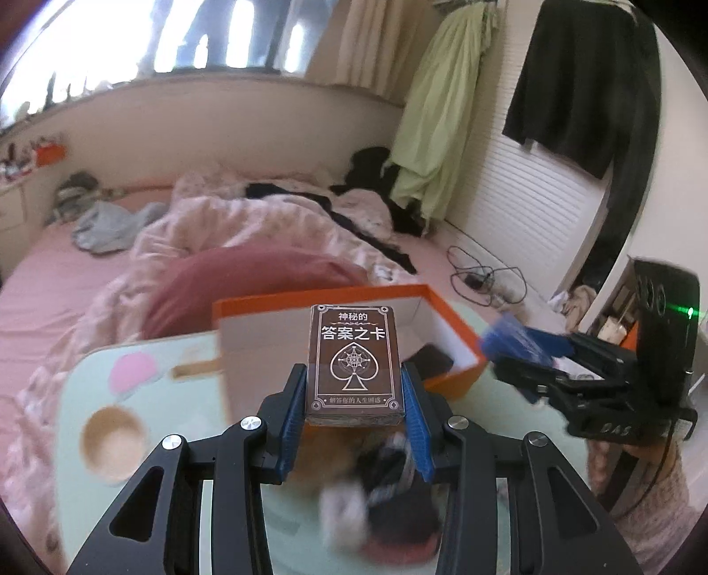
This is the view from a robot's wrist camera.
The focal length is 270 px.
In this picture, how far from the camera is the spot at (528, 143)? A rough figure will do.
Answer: The spot at (528, 143) sits about 66 centimeters away.
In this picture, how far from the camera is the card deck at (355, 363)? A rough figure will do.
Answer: The card deck at (355, 363) sits about 11 centimeters away.
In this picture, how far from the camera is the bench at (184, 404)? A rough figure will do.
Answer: The bench at (184, 404) sits about 19 centimeters away.
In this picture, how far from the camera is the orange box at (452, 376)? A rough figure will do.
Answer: The orange box at (452, 376) sits about 20 centimeters away.
